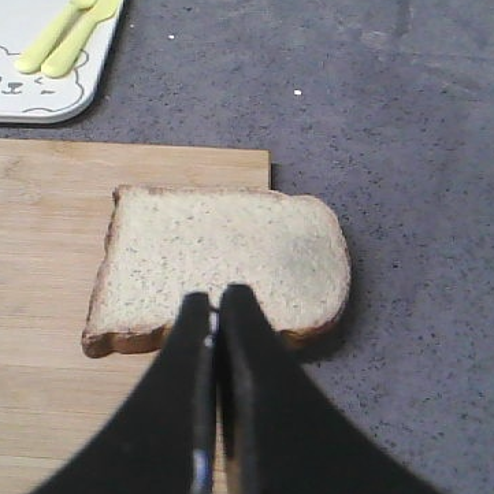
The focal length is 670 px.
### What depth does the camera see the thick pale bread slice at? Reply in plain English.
About 385 millimetres from the camera.

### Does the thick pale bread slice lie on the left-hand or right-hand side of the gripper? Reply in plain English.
Going by the photo, left.

